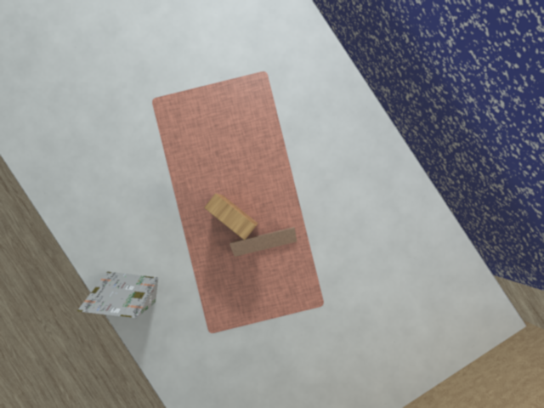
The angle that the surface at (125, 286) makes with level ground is 72 deg.
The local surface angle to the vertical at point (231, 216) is 90 deg.
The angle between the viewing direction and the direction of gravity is 0 deg.
